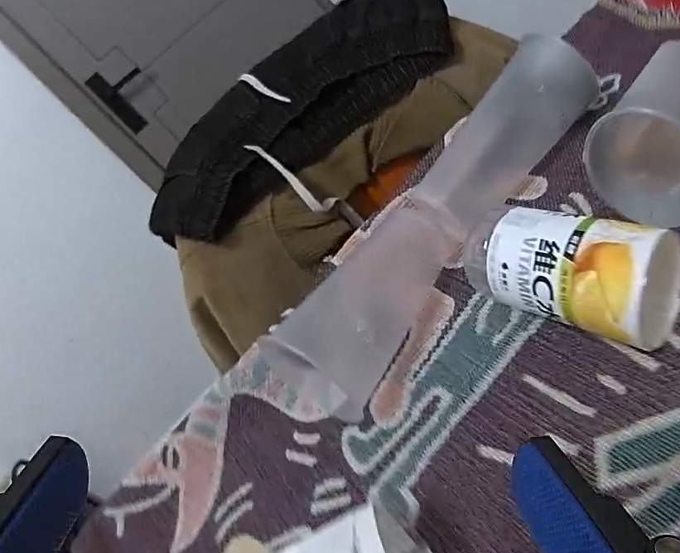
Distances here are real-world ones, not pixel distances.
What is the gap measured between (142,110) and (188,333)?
76.8 centimetres

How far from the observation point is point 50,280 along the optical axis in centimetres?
142.9

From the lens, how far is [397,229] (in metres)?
0.393

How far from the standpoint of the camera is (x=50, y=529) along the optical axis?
0.079 meters

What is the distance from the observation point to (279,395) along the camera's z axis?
405mm

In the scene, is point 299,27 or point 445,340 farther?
point 299,27

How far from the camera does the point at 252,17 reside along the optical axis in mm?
1518

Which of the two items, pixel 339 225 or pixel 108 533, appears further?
pixel 339 225

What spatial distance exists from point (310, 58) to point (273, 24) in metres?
1.107

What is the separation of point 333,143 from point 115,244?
111.8 centimetres

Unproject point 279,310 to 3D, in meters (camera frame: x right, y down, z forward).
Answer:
(-0.075, 0.042, 0.633)

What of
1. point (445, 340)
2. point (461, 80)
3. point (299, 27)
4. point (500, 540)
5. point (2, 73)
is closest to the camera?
point (500, 540)

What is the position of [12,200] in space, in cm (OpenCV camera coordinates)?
(-99.1, -24.1, 131.5)

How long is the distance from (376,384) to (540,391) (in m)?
0.120

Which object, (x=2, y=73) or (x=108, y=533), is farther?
(x=2, y=73)

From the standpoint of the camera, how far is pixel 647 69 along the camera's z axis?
0.944 ft

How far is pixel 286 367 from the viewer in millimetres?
411

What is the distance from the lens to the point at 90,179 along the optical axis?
142.1 centimetres

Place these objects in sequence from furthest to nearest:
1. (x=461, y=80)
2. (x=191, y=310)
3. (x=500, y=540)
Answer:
(x=191, y=310), (x=461, y=80), (x=500, y=540)

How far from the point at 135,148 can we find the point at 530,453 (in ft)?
5.158

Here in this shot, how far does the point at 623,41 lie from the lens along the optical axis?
428mm

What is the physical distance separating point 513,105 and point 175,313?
1483 mm

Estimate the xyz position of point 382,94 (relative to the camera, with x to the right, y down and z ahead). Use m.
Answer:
(0.056, -0.228, 0.612)
